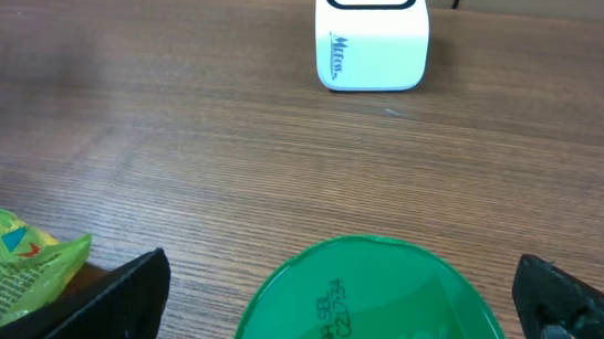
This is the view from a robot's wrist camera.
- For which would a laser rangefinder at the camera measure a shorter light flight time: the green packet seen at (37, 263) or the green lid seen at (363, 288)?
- the green lid
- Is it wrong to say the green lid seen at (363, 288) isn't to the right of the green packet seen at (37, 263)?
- yes
